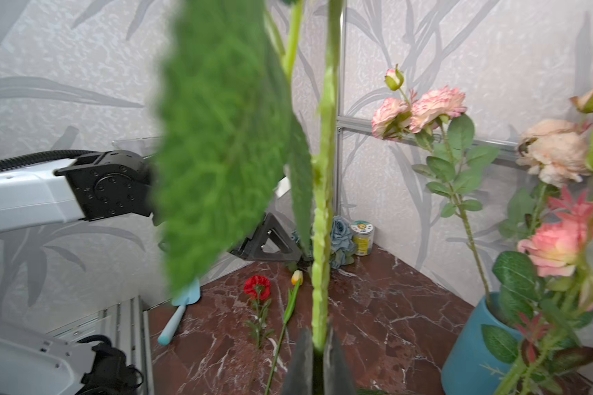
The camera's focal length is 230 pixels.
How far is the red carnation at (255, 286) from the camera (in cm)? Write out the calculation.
Physical span ≈ 7.2 cm
Edges: (244, 285), (270, 289)
Span in pixels = sqrt((270 - 244)^2 + (289 - 285)^2) = 26 px
Distance from the camera = focal length * physical span / span in pixels = 230 * 7.2 / 26 = 63.7 cm
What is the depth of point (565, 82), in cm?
40.4
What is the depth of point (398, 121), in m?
0.389
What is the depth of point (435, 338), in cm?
54.4
